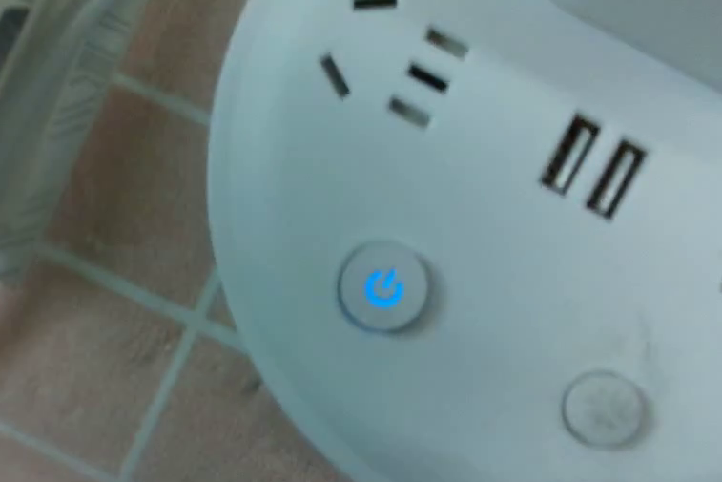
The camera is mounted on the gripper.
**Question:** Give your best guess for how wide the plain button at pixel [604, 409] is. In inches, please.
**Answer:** That'd be about 0.6 inches.

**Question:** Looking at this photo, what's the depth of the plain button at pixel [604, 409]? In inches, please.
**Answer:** I'd say 6.1 inches.

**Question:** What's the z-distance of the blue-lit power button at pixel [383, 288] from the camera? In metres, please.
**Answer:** Its depth is about 0.158 metres.

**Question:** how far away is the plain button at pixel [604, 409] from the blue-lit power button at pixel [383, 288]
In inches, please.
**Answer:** Estimated: 1.7 inches.

